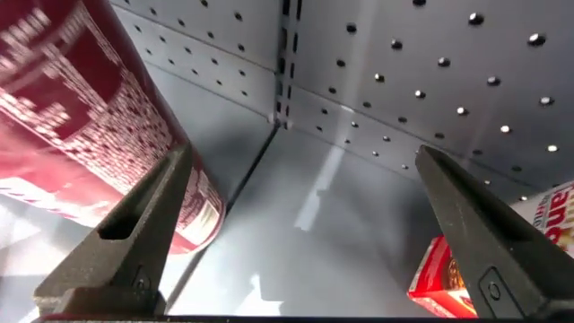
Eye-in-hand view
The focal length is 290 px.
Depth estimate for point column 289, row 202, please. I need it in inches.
8.6 inches
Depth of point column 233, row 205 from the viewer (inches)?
8.7 inches
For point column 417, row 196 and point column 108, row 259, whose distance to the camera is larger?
point column 417, row 196
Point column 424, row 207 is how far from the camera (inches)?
8.6 inches
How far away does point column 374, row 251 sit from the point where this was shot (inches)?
7.9 inches
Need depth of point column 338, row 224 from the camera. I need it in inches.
8.3 inches
